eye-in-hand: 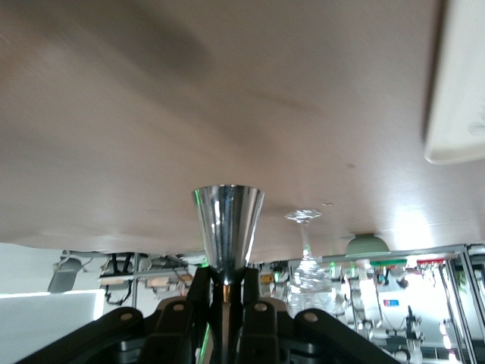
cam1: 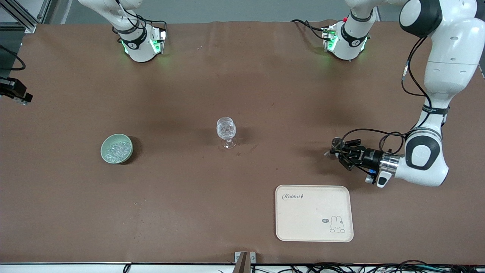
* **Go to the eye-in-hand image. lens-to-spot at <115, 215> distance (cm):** 49
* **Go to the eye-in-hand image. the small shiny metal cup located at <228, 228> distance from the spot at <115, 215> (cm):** 41
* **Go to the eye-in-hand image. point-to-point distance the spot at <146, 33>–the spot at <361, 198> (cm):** 42
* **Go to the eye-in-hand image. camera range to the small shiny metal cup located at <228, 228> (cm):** 14
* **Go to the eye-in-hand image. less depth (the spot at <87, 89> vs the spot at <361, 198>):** spot at <87, 89>
